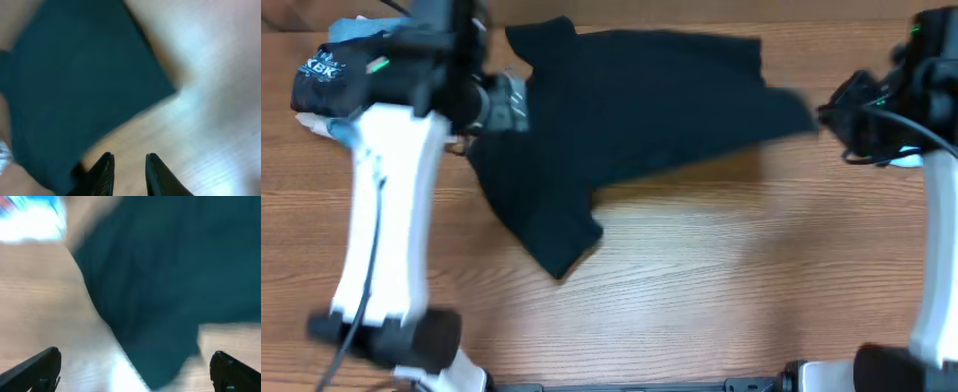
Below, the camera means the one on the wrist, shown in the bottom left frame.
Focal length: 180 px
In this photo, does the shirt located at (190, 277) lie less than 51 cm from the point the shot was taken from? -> yes
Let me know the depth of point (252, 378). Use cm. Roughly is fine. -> 6 cm
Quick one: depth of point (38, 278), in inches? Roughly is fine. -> 14 in
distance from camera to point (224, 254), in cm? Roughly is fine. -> 36 cm
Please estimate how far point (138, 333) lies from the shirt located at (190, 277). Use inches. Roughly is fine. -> 6 in
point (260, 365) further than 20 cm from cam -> yes
